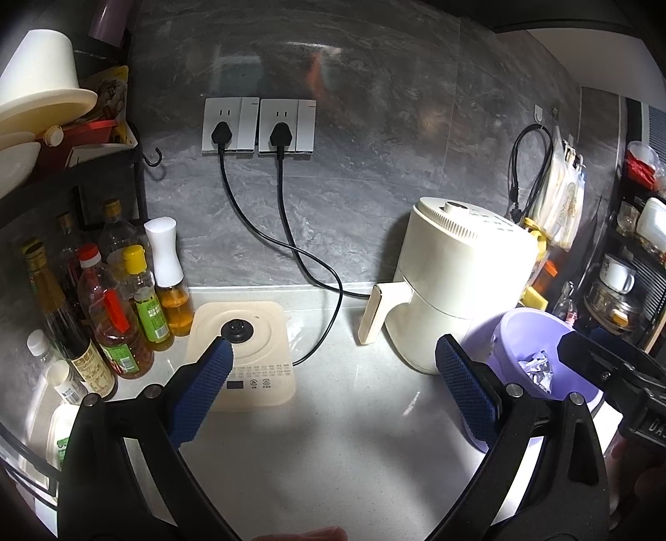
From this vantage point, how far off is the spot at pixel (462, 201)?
about 0.496 m
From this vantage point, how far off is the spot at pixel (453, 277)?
about 0.309 m
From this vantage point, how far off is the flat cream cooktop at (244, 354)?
about 0.363 m
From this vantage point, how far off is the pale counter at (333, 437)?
about 0.286 m
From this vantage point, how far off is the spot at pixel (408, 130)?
about 0.396 m
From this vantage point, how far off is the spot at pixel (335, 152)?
about 0.392 m
